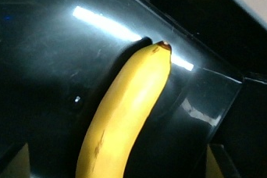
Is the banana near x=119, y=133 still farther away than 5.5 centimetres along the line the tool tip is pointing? Yep
